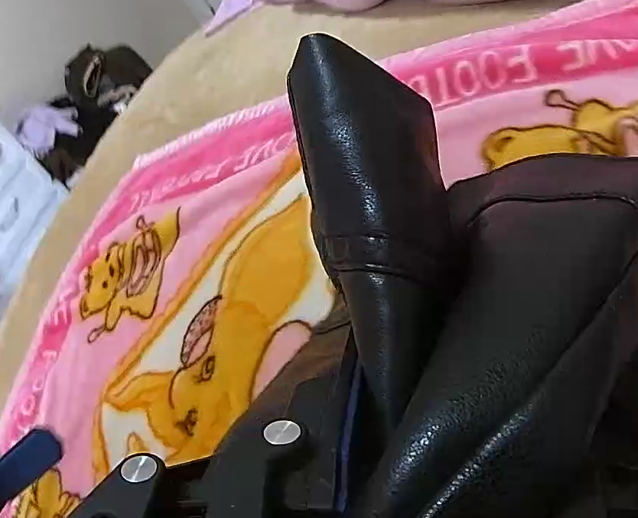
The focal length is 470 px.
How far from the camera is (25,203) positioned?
1.644 metres

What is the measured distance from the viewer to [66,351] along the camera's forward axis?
609 mm

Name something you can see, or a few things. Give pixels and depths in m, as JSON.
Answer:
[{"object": "garment", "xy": [487, 338], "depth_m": 0.080}]

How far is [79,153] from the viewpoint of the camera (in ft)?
5.865

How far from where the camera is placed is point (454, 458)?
65 millimetres

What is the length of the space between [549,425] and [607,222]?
0.177 feet

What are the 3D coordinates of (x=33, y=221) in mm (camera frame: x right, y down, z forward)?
(-1190, -129, 1672)

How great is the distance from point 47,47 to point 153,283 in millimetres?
2423

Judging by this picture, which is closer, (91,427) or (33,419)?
(91,427)

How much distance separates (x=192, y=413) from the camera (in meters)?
0.416

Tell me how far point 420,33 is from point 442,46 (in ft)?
0.484

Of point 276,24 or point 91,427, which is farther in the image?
point 276,24

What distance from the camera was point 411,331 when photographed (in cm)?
8.7

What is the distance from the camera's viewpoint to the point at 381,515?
2.54 inches

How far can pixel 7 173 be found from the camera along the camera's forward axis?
157.7 centimetres

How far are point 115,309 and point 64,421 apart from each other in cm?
17.0

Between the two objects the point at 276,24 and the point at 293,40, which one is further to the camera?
the point at 276,24

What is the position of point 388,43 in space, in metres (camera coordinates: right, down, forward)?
(0.105, -0.351, 0.701)
